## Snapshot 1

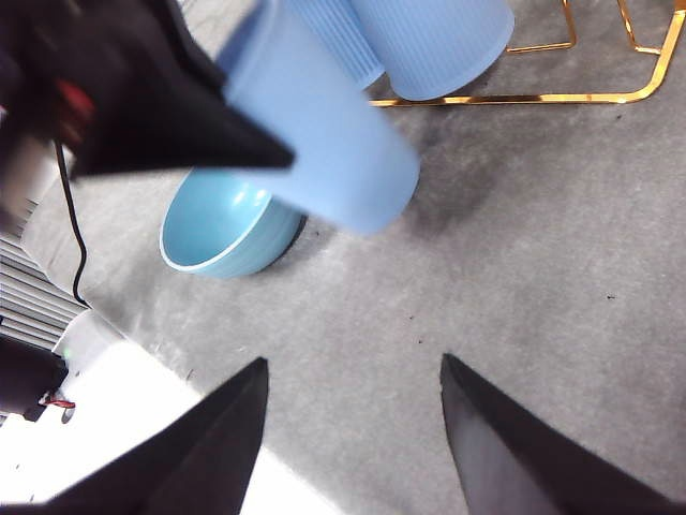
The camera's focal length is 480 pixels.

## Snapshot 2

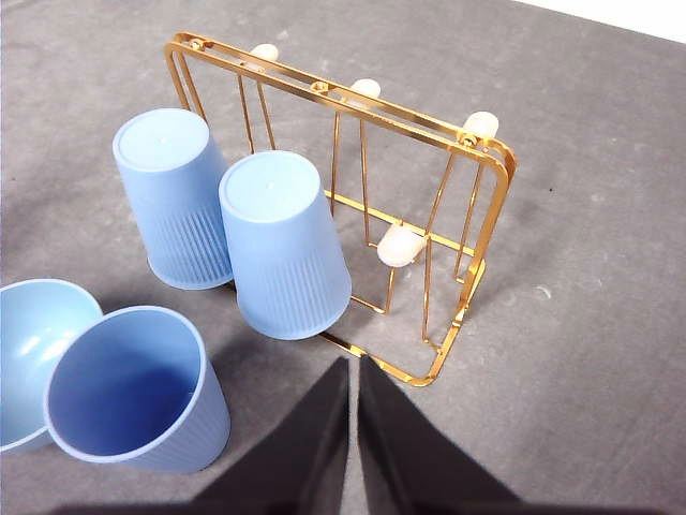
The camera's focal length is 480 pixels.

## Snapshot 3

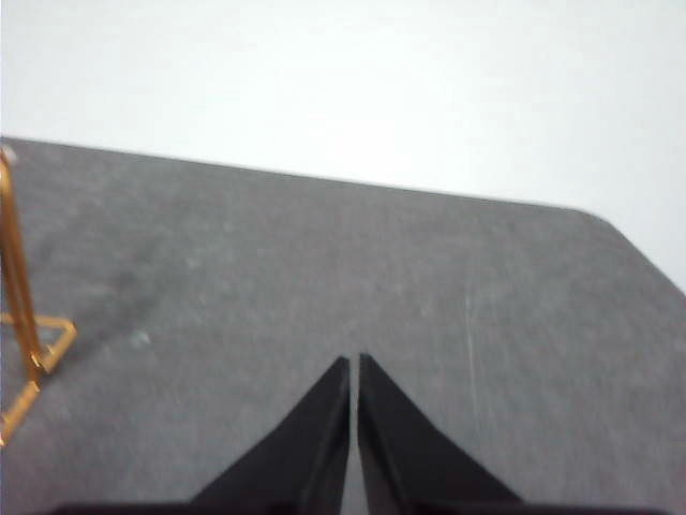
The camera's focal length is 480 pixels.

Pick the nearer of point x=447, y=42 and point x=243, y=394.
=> Closer: point x=243, y=394
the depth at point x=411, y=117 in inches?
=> Depth: 27.0in.
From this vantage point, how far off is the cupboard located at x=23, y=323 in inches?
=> I'd say 12.0in.
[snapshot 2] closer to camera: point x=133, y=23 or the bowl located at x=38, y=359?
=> Should be the bowl located at x=38, y=359.
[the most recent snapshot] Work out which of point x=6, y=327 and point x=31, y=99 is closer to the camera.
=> Point x=6, y=327 is in front.
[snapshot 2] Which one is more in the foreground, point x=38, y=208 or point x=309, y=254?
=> That would be point x=309, y=254.
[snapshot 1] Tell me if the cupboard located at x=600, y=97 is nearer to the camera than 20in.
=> yes
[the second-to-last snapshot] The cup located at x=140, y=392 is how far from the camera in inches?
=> Approximately 12.7in.
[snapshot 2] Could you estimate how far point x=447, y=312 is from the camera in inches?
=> Close to 15.1in.
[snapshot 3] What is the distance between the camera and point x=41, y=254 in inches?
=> The depth is 17.9in.
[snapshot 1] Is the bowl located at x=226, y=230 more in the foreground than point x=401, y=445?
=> no
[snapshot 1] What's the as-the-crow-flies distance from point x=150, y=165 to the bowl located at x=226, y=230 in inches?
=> roughly 9.4in
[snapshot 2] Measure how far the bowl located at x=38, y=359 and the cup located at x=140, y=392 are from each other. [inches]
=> Around 4.2in.
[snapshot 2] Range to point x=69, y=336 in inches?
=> The camera is 14.6in from point x=69, y=336.
